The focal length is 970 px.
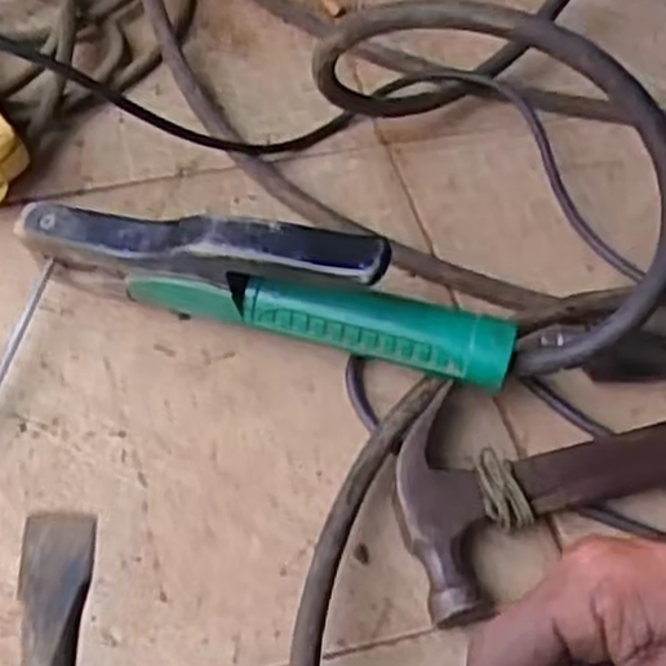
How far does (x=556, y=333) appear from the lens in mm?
520

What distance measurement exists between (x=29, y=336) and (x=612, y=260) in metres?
0.321

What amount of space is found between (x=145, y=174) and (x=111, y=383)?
15.0cm

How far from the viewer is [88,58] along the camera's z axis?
0.638m

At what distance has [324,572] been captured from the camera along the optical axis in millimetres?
424

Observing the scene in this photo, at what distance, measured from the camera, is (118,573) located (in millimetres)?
444

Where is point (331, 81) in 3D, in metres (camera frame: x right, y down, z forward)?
(-0.001, -0.135, 0.521)

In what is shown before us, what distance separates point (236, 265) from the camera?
45.6 centimetres

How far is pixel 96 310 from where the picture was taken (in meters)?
0.526

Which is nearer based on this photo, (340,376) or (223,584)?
(223,584)

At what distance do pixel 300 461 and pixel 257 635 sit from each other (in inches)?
3.42

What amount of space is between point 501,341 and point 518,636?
19.2cm

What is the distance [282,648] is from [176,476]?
98 mm

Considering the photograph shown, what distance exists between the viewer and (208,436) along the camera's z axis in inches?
19.04

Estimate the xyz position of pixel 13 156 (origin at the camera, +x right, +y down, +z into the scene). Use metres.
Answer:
(-0.181, -0.099, 0.539)

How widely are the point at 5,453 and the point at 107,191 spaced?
0.182 meters

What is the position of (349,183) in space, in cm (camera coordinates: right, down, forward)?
(0.9, -9.1, 58.9)

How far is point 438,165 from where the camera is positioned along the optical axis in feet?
1.976

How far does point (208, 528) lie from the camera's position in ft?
1.489
